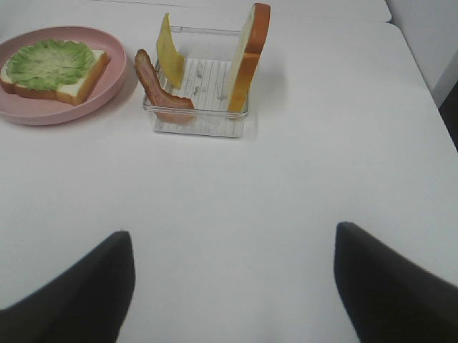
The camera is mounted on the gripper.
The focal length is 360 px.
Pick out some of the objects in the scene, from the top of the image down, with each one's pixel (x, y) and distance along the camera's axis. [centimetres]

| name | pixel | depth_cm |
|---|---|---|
| bread slice | [254, 32] | 41.6 |
| yellow cheese slice | [172, 63] | 53.2 |
| green lettuce leaf | [46, 64] | 51.6 |
| brown bacon strip | [145, 71] | 44.2 |
| bread slice | [76, 93] | 48.7 |
| pink plate | [14, 108] | 49.3 |

